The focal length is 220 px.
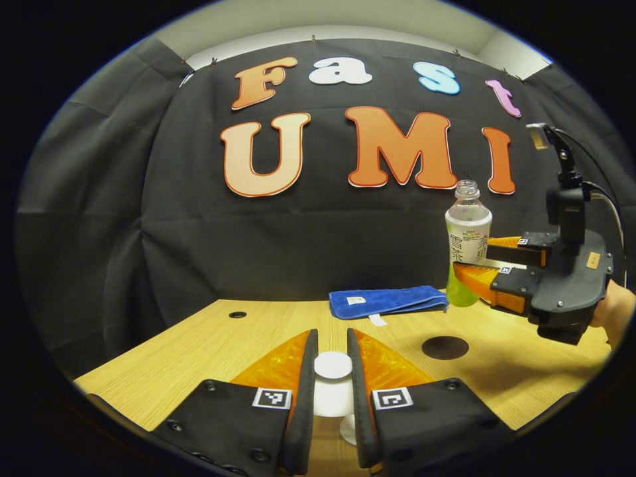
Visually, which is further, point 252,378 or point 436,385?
point 252,378

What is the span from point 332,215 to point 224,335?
49.7cm

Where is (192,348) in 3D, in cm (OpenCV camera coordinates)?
(-28.5, 27.5, 35.2)

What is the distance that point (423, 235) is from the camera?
0.61m

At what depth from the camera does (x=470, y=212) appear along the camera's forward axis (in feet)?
0.70

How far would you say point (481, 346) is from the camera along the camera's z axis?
27.6 cm

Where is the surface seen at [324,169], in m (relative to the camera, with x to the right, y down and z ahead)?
(0.020, -0.246, 0.631)

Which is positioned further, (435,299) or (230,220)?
(230,220)

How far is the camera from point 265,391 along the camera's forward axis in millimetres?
65

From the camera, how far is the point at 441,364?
265mm

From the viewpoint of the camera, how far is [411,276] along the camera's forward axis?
25.41 inches

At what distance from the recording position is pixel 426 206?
595mm

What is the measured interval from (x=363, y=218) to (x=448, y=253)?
0.33 m

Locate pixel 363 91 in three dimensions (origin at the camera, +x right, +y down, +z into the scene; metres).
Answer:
(0.153, -0.601, 0.577)

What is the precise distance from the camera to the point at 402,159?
581mm

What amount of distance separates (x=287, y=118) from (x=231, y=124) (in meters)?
0.22

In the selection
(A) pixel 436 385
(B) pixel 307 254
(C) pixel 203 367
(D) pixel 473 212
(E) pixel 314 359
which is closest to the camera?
(A) pixel 436 385

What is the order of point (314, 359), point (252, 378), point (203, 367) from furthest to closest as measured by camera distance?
point (203, 367), point (314, 359), point (252, 378)

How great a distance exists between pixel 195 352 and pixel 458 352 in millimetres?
543

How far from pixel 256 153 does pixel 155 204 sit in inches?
16.69

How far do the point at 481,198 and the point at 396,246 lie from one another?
0.36m

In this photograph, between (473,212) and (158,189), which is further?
(158,189)

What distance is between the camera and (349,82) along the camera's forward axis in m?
0.58
